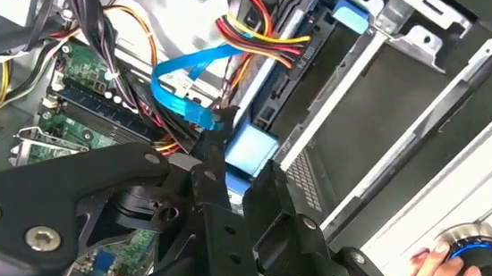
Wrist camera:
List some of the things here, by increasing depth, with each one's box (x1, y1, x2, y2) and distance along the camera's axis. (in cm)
- black cable bundle: [130, 75, 199, 153]; 28.1 cm
- green motherboard: [63, 43, 115, 94]; 32.6 cm
- black cable bundle: [5, 43, 55, 101]; 32.7 cm

